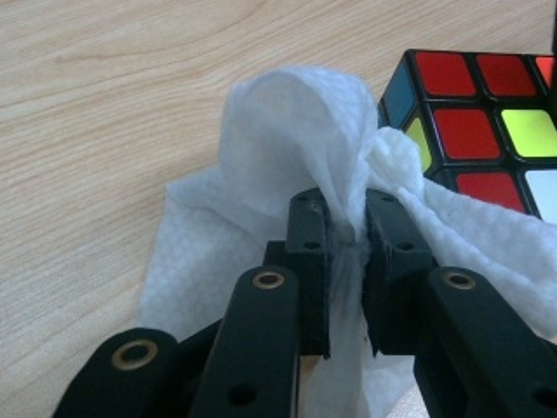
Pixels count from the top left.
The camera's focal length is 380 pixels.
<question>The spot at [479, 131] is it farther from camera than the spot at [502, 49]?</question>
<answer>no</answer>
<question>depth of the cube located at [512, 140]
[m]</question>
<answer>Along the camera's viewing axis, the cube located at [512, 140] is 0.112m out.</answer>
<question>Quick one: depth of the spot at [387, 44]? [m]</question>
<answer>The camera is separated from the spot at [387, 44] by 0.180m.</answer>
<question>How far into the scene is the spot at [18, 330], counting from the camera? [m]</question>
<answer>Measured from the camera, the spot at [18, 330] is 0.115m away.</answer>
